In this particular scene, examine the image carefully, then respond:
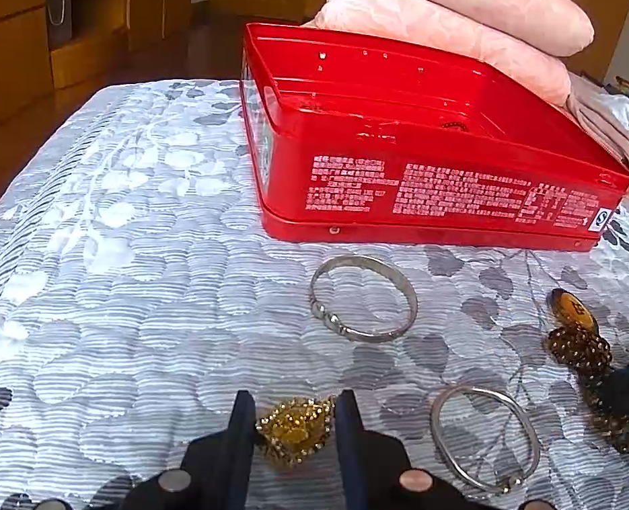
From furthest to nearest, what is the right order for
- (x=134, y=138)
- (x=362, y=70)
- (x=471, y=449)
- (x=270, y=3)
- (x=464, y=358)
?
(x=270, y=3), (x=362, y=70), (x=134, y=138), (x=464, y=358), (x=471, y=449)

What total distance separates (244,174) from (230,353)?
130 mm

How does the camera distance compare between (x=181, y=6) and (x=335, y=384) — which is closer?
(x=335, y=384)

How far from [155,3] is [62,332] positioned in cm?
253.3

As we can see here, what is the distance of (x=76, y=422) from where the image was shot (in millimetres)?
116

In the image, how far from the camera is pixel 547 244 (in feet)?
0.795

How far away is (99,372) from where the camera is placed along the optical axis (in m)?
0.133

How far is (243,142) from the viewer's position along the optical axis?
282mm

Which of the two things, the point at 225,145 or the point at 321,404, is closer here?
the point at 321,404

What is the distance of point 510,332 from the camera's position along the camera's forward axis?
0.607 ft

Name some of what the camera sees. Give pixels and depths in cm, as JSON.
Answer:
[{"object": "red box", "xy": [428, 160], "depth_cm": 18.4}, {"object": "grey leaf-patterned bedspread", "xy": [91, 301], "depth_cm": 15.7}]

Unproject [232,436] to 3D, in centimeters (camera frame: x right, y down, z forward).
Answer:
(-2.0, 4.3, 9.1)

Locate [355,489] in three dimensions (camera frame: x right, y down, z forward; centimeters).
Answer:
(0.9, 4.8, 7.6)

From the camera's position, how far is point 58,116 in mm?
1315

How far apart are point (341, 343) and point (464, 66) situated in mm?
351

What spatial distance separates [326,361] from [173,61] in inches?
88.35

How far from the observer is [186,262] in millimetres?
185

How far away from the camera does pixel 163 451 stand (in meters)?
0.117
